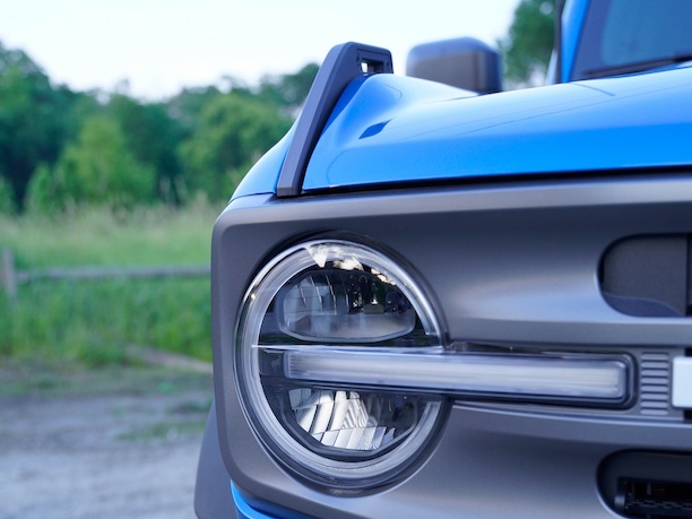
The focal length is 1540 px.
Q: How far into the scene is the led light bar, counting from the camera? Roughly is fine. Answer in a sentence.
A: Relative to the camera, the led light bar sits at a depth of 5 feet.
Q: From the headlight lens near (308, 351), how far is the point at (605, 182)? Roughly is fine. Answer in a sentence.
A: The headlight lens near (308, 351) and the point at (605, 182) are 1 foot apart.
Q: Estimate how far from the lens the headlight lens is. Roughly is fine. Answer in a sentence.
A: In this image, the depth of the headlight lens is roughly 5 feet.
Q: How much distance separates the camera from the point at (585, 403)? Roughly is fine. Answer in a sentence.
A: The distance from the camera to the point at (585, 403) is 5 feet.
Q: how far away is the point at (332, 78) from the camera in this shot
Roughly is fine. Answer in a sentence.
A: The point at (332, 78) appears at a camera distance of 6 feet.
Q: distance camera the point at (528, 199)
Roughly is fine. Answer in a sentence.
A: From the viewpoint of this photo, the point at (528, 199) is 5 feet away.
